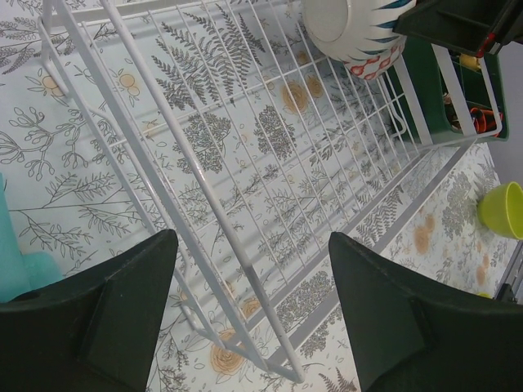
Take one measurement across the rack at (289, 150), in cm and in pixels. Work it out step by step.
Real size: about 36.6 cm
Edges: (42, 52), (355, 227)
Size in pixels = sqrt((355 - 42)^2 + (227 - 52)^2) = 359 px
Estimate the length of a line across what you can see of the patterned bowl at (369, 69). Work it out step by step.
Real size: about 5.3 cm
Edges: (352, 73), (401, 52)
Size in pixels = sqrt((401 - 352)^2 + (73 - 52)^2) = 53 px
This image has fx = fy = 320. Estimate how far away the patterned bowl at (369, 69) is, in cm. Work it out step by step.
Depth = focal length * real size / size in pixels = 320 * 5.3 / 53 = 32.0 cm
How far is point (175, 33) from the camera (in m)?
0.31
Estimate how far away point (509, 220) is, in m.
0.64
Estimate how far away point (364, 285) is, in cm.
10.3
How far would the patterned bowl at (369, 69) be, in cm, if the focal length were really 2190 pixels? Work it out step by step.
Depth = focal length * real size / size in pixels = 2190 * 5.3 / 53 = 219.0 cm
